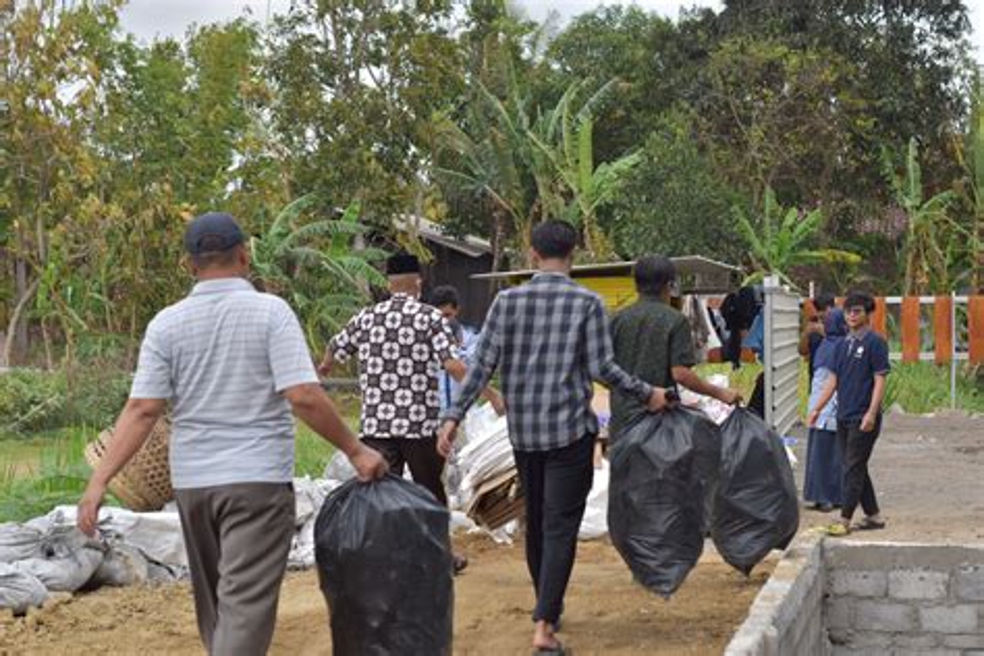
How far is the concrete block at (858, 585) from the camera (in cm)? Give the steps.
Edges: (828, 580), (887, 581)
True size ≈ 31.3 cm
Size in pixels = sqrt((887 - 828)^2 + (581 - 580)^2) = 59 px
Focal length ≈ 1460 px
Depth = focal length * true size / size in pixels = 1460 * 31.3 / 59 = 774.5 cm
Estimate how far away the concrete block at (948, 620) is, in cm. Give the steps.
Edges: (919, 618), (978, 618)
True size ≈ 31.6 cm
Size in pixels = 978 - 919 = 59 px
Depth = focal length * true size / size in pixels = 1460 * 31.6 / 59 = 782.0 cm
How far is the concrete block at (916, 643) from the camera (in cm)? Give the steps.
Edges: (896, 646), (941, 644)
True size ≈ 24.0 cm
Size in pixels = sqrt((941 - 896)^2 + (646 - 644)^2) = 45 px
Depth = focal length * true size / size in pixels = 1460 * 24.0 / 45 = 778.7 cm
